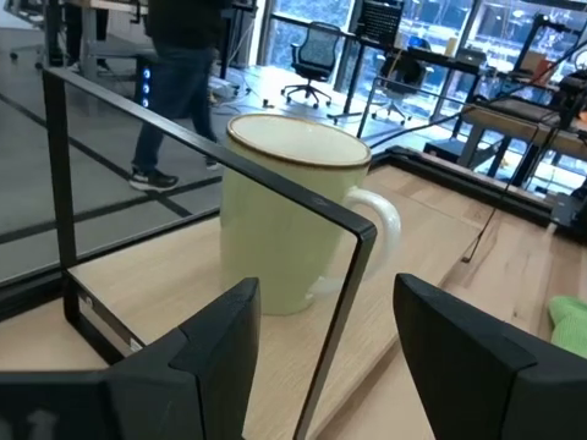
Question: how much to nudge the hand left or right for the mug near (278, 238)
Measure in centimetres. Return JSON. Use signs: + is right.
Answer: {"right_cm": -1.7}

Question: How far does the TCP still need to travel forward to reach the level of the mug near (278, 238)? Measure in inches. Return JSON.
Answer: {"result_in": 5.2}

